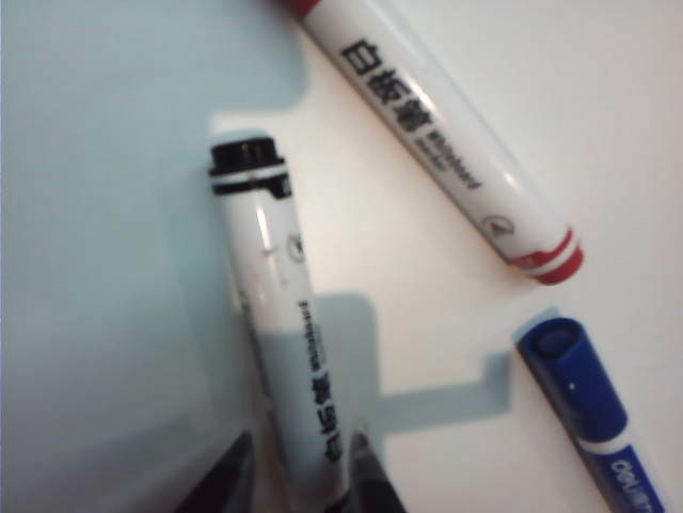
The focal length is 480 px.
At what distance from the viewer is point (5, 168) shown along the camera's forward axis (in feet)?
0.301

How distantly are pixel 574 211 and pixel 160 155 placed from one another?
0.099 m

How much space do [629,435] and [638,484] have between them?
15 millimetres

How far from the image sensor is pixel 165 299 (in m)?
0.103

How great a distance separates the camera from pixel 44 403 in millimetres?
101

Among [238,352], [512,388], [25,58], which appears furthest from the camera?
[512,388]

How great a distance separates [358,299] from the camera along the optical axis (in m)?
0.114

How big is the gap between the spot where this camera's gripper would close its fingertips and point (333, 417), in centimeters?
1.5

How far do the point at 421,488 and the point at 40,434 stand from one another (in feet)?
0.300

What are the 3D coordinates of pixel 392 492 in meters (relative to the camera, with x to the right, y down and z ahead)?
(0.007, 0.039, 0.081)

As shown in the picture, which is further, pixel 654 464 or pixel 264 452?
pixel 654 464

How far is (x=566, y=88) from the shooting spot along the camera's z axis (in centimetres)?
11.7

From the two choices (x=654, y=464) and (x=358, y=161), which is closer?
(x=358, y=161)

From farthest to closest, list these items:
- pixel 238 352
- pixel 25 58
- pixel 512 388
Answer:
pixel 512 388 → pixel 238 352 → pixel 25 58

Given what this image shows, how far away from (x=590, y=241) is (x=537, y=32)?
0.054m

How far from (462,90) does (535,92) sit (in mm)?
19

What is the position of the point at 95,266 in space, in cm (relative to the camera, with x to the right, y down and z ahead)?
(-5.2, 0.2, 9.9)

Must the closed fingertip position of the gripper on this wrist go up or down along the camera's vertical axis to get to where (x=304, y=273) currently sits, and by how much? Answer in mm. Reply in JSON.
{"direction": "up", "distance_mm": 35}

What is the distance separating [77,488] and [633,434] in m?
0.137

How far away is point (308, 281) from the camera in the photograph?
0.102 meters

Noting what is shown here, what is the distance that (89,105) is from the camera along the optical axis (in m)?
0.093

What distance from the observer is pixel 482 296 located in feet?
0.402

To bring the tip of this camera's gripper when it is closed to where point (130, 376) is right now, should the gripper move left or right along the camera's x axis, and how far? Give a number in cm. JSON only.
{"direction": "left", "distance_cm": 3.8}

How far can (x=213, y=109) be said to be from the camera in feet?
0.324

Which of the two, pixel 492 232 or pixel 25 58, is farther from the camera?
pixel 492 232

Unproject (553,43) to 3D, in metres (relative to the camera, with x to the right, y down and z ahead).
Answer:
(0.047, -0.050, 0.114)

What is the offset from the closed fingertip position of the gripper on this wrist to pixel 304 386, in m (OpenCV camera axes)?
(-0.001, -0.011, 0.008)
